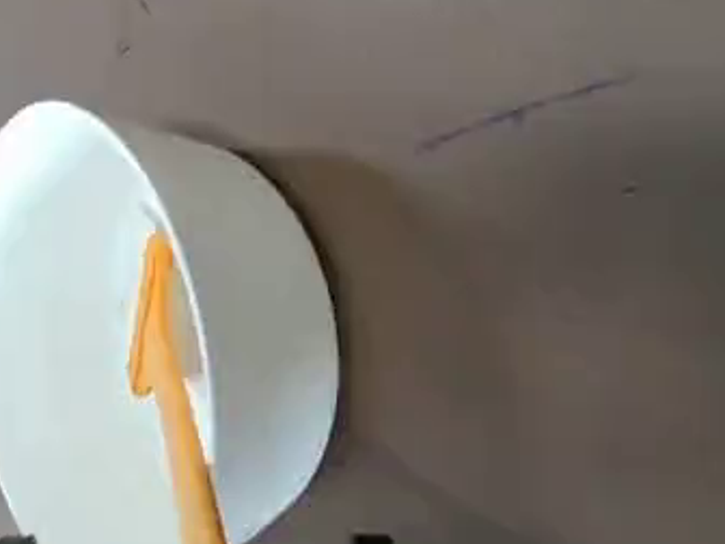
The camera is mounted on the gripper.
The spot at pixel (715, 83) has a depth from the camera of 13 centimetres.
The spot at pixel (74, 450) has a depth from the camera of 22 centimetres.
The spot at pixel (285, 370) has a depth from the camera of 17 centimetres.
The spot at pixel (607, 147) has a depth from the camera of 14 centimetres.
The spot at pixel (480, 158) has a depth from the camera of 16 centimetres.
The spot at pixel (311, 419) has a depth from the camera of 18 centimetres.
